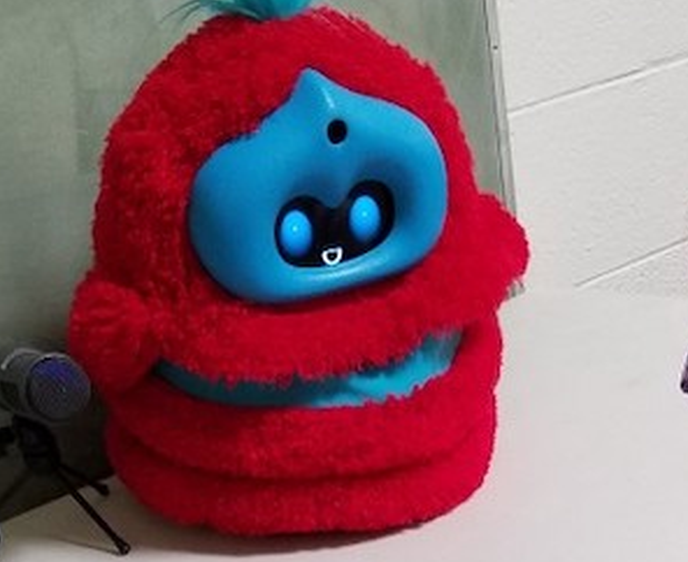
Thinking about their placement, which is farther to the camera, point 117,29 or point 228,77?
point 117,29

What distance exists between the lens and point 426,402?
103cm

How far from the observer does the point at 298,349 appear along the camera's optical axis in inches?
39.4

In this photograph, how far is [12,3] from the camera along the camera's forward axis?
3.79ft

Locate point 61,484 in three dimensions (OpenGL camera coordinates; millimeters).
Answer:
(-219, -158, -1195)

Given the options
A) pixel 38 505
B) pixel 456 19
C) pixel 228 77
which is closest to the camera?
pixel 228 77

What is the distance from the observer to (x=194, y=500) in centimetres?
105

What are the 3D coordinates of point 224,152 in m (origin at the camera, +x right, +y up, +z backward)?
(-0.08, 0.08, -0.99)

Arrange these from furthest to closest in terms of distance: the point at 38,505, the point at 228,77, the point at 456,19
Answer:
1. the point at 456,19
2. the point at 38,505
3. the point at 228,77

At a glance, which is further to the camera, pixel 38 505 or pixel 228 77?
pixel 38 505

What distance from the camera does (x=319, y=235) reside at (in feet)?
3.37

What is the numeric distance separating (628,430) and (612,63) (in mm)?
599

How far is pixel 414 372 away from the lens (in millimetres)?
1044

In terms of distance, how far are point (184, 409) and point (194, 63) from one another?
23 centimetres

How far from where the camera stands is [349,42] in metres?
1.05

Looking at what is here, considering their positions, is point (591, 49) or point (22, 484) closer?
point (22, 484)

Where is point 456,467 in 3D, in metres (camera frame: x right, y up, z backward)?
(0.08, -0.13, -1.04)

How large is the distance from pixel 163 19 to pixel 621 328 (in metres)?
0.47

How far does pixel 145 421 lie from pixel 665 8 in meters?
0.86

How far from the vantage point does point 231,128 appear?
3.28 feet

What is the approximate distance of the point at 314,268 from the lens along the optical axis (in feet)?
3.36

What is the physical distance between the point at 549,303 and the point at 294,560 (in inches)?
20.0

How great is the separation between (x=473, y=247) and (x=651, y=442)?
7.7 inches
